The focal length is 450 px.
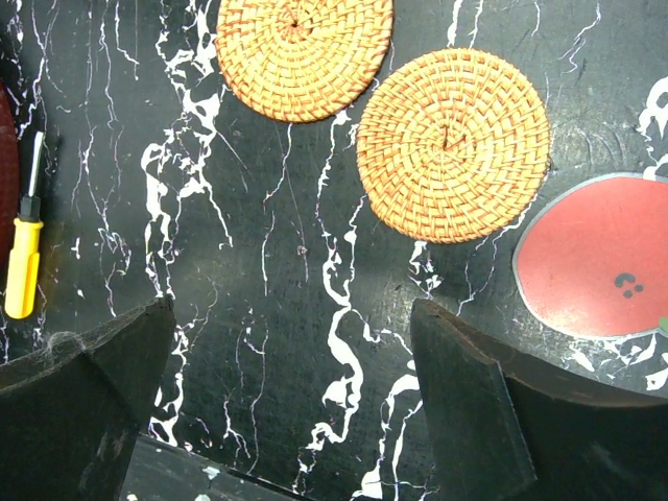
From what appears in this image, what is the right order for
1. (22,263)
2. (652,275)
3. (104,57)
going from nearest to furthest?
1. (652,275)
2. (104,57)
3. (22,263)

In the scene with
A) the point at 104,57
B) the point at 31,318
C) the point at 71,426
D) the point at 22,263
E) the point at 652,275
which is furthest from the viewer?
the point at 31,318

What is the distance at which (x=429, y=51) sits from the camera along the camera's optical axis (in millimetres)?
241

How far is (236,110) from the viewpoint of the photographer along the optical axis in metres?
0.279

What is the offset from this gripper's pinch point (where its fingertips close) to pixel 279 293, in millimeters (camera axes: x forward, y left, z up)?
(136, 20, -8)

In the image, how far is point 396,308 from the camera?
26.3 centimetres

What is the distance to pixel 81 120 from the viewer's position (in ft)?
1.040

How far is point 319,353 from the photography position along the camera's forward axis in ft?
0.922

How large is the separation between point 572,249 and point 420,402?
11.8cm

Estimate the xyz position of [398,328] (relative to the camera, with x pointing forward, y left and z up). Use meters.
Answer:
(0.264, -0.037, -0.045)

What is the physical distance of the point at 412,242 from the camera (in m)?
0.256

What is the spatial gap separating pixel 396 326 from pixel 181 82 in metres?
0.205

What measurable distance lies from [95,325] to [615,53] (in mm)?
367

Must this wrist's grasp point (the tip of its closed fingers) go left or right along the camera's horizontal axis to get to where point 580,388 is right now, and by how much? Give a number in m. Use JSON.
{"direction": "right", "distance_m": 0.056}

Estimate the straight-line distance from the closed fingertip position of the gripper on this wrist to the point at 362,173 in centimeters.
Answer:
12.7

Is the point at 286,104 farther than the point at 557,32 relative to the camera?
Yes

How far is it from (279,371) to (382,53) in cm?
19.9

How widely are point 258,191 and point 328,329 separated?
96 mm

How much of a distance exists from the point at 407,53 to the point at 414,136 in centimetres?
4.5

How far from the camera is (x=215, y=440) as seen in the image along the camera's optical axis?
0.313 metres

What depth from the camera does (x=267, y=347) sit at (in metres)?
0.292

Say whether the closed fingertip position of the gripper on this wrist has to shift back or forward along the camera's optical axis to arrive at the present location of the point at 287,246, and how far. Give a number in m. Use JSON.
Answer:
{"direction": "forward", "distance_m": 0.131}

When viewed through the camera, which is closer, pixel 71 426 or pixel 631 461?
pixel 631 461

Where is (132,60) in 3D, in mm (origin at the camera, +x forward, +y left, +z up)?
(298, 137, 129)

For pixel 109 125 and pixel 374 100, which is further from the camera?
pixel 109 125

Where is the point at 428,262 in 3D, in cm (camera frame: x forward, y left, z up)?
(25.4, -5.2, -0.7)

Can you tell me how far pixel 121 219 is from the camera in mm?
316
